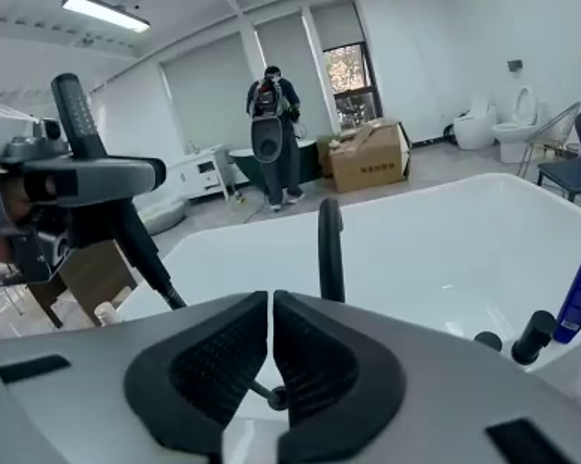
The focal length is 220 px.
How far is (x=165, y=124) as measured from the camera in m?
3.207

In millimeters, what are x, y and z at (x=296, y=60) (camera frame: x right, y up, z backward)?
(127, 2568, -2783)

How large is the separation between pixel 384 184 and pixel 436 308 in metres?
1.914

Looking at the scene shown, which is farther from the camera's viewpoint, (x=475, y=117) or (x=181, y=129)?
(x=181, y=129)

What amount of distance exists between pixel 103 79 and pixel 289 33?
340.6 centimetres

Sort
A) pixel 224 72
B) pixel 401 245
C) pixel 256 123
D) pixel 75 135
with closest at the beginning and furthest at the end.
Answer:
pixel 75 135 → pixel 401 245 → pixel 256 123 → pixel 224 72

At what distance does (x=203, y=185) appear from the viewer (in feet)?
10.860

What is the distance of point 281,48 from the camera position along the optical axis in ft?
8.836

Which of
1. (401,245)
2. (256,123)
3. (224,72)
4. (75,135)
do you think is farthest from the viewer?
(224,72)

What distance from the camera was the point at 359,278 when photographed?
784mm

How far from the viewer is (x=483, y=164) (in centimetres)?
208.7

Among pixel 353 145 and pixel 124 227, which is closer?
pixel 124 227

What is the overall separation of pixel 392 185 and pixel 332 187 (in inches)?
27.70

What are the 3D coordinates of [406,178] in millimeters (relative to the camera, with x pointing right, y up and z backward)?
(1299, 553, -2314)

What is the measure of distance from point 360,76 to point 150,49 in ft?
11.358

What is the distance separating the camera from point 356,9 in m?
2.310

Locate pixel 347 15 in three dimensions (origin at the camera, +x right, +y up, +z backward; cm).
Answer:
(94.0, 319.4, -239.7)

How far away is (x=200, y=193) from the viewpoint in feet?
11.067

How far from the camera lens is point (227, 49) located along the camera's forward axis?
269.2cm

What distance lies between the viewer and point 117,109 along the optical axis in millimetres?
3057

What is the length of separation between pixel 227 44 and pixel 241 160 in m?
1.950

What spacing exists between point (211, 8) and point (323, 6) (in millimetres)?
1707

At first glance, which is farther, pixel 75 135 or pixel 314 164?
pixel 314 164
